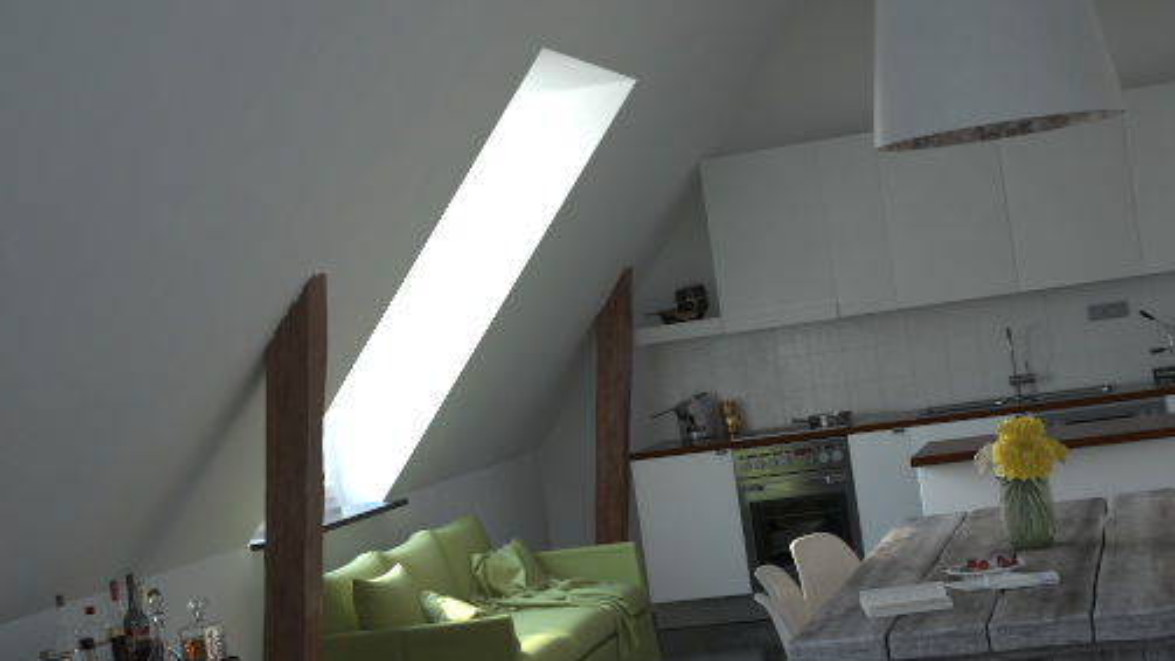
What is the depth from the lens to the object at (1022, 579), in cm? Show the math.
Opposite edges: (985, 581), (1060, 577)
Actual size across the view ≈ 18.9 cm
Size in pixels = √((1060 − 985)² + (581 − 577)²) = 75 px
Focal length ≈ 2070 px
Distance from the camera = focal length × actual size ÷ size in pixels = 2070 × 18.9 ÷ 75 = 521.6 cm
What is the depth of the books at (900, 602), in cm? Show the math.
Opposite edges: (860, 605), (950, 594)
Actual size across the view ≈ 22.2 cm
Size in pixels = √((950 − 860)² + (605 − 594)²) = 91 px
Distance from the camera = focal length × actual size ÷ size in pixels = 2070 × 22.2 ÷ 91 = 505.0 cm
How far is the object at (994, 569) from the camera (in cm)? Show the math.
Opposite edges: (944, 574), (1035, 571)
Actual size across the view ≈ 23.7 cm
Size in pixels = √((1035 − 944)² + (574 − 571)²) = 91 px
Distance from the camera = focal length × actual size ÷ size in pixels = 2070 × 23.7 ÷ 91 = 539.1 cm
